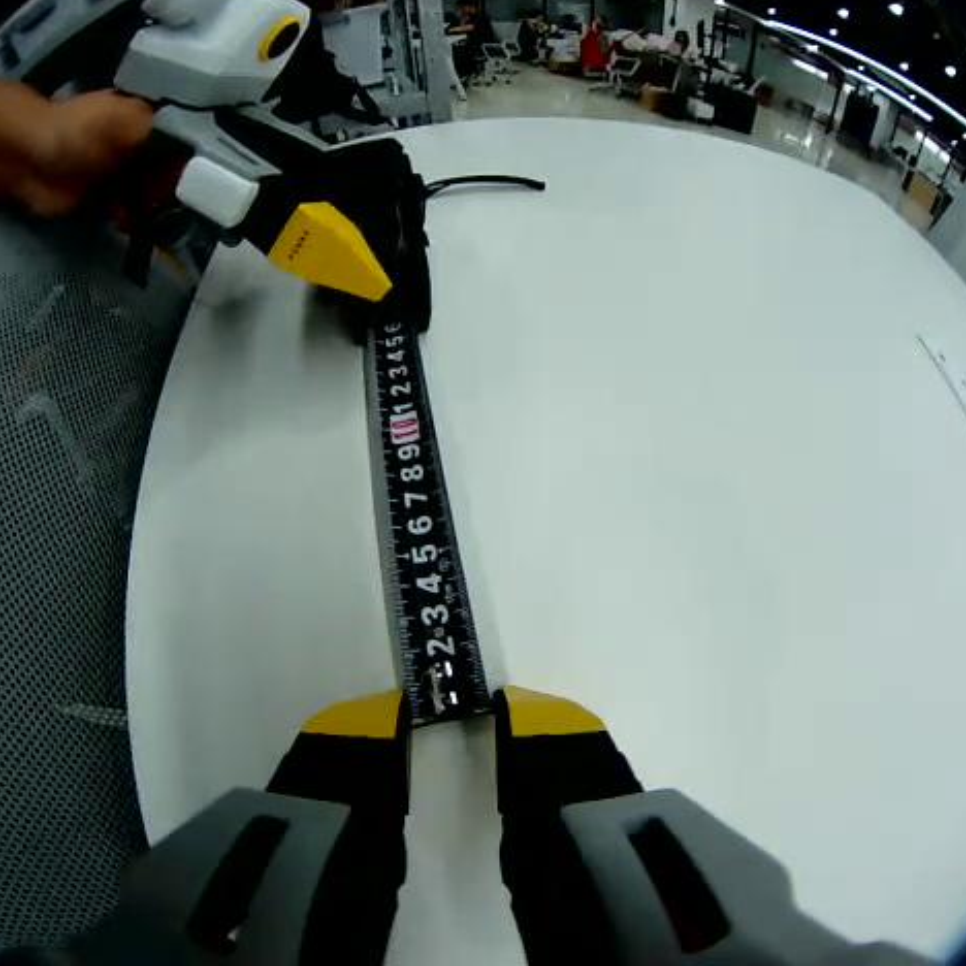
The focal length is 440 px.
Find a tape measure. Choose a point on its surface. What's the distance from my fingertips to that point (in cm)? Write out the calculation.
Where the fingertips would meet: pixel (468, 685), depth ≈ 12.5 cm
Tape measure: pixel (438, 651), depth ≈ 11.6 cm
Forward = object depth − fingertip depth = 11.6 − 12.5 = -0.9 cm
Right of the fingertips ≈ -0.9 cm
Down from the fingertips ≈ -1.6 cm
Straight-line distance = √(forward² + right² + down²) = √((-0.9)² + (-0.9)² + (-1.6)²) = 2.0 cm
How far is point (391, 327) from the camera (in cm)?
18.5
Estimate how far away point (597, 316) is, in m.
0.201
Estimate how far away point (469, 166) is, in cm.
31.2
